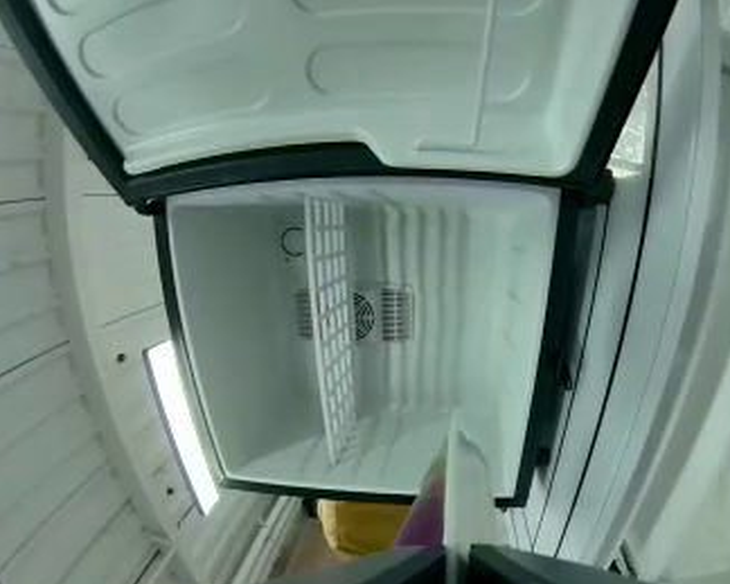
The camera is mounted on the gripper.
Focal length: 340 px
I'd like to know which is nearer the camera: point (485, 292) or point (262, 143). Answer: point (262, 143)
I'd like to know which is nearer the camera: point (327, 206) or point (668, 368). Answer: point (668, 368)
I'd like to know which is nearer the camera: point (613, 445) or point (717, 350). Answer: point (613, 445)
